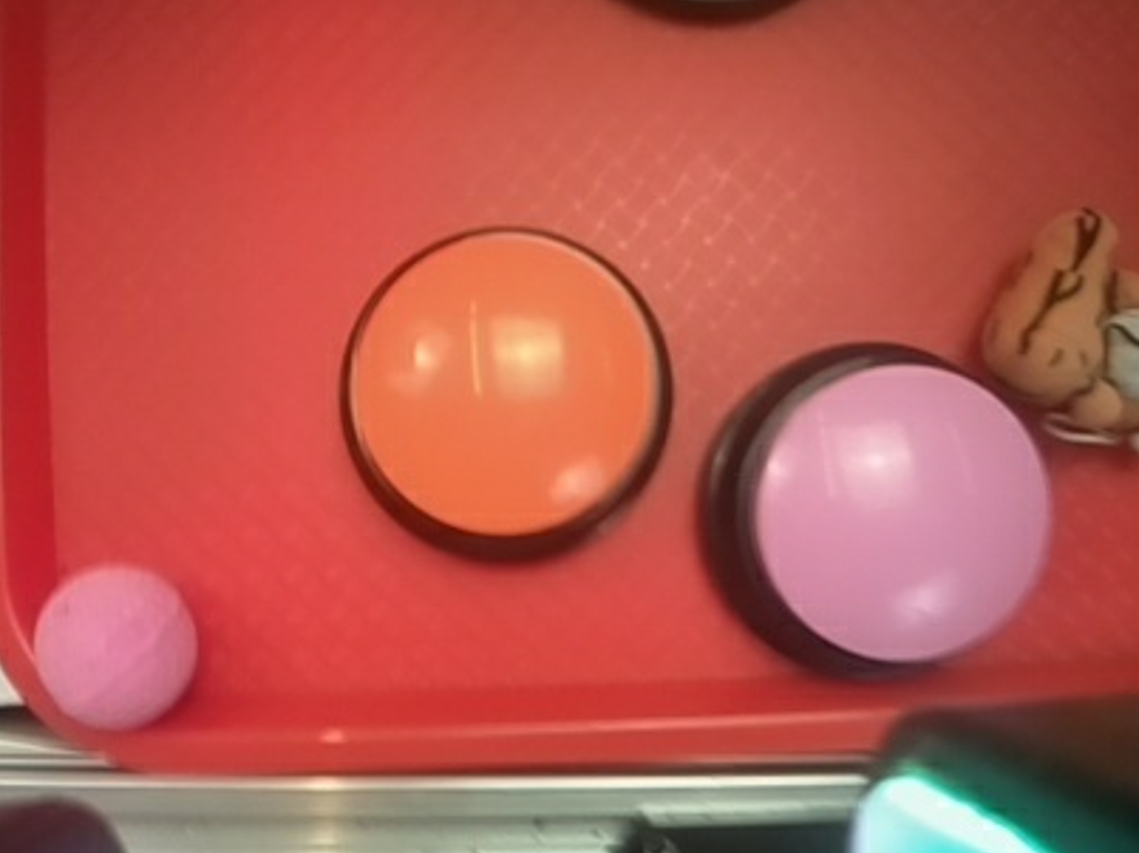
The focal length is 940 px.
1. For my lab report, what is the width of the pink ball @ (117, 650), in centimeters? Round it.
4 centimeters
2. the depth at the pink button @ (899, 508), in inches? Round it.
9 inches
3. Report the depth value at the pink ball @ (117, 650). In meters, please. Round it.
0.24 meters
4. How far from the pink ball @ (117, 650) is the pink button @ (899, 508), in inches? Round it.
8 inches
